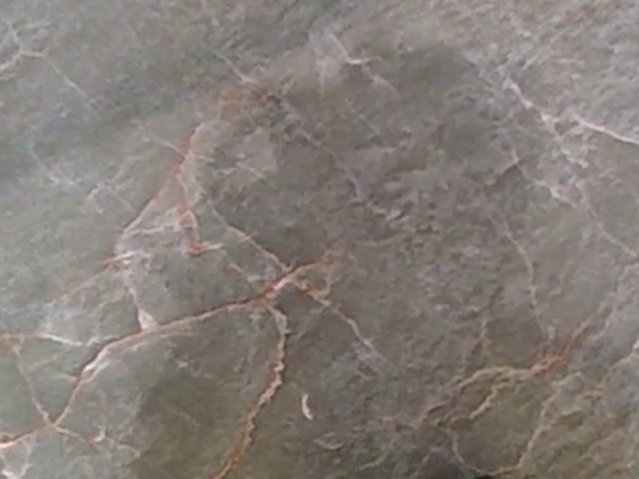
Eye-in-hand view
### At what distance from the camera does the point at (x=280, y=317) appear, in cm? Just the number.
8.9

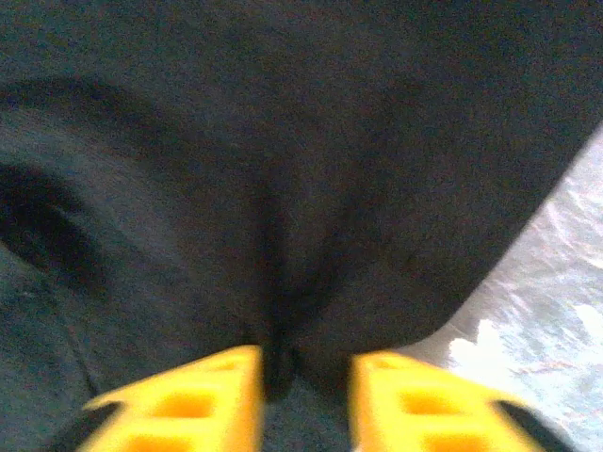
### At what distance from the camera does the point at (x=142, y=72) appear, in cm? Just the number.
9.6

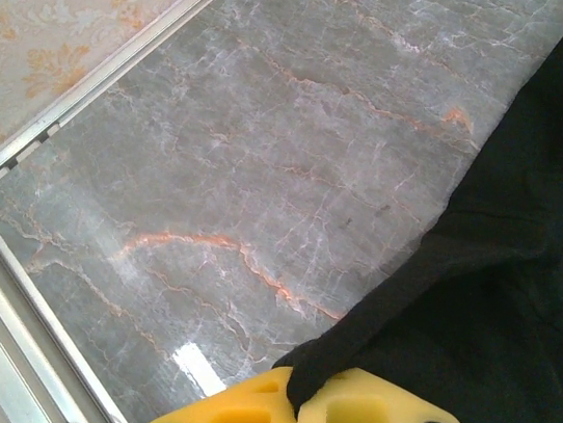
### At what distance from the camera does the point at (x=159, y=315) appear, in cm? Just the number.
25.0

